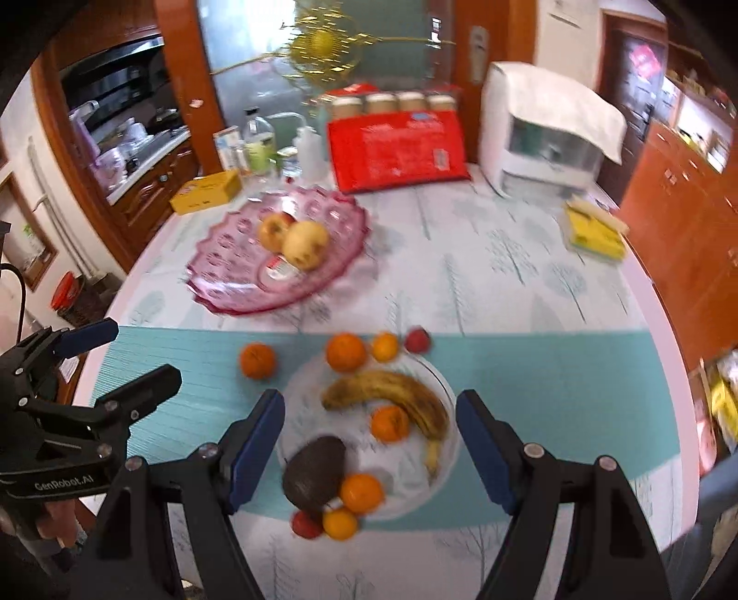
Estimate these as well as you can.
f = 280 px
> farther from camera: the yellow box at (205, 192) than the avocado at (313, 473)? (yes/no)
yes
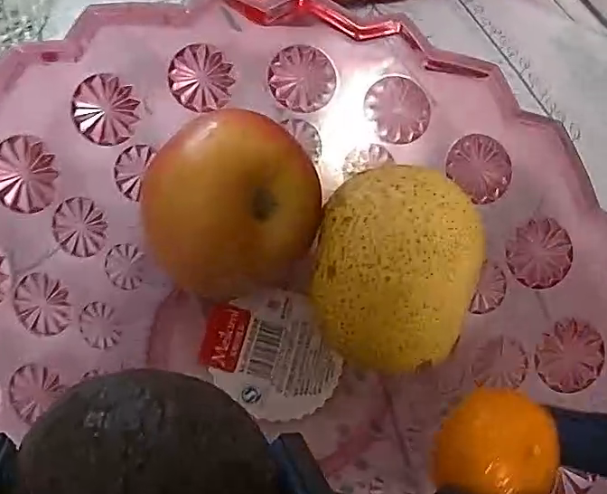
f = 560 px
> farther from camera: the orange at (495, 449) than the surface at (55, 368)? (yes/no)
no
